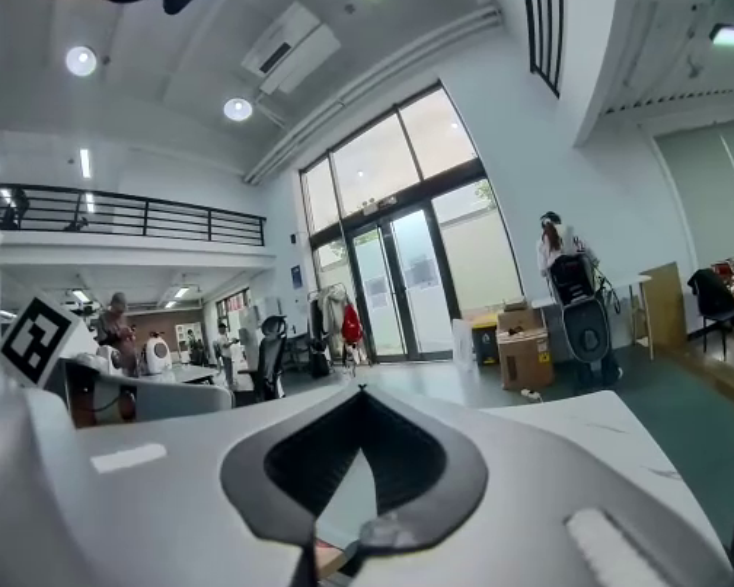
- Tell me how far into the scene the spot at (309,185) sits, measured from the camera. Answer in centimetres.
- 462.8 cm
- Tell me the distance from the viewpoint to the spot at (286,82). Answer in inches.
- 108.1 in
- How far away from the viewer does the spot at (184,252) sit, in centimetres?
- 332.9 cm
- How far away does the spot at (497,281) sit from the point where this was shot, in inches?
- 108.3 in
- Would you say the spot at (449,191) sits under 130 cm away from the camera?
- no
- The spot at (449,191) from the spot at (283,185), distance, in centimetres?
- 367.6 cm
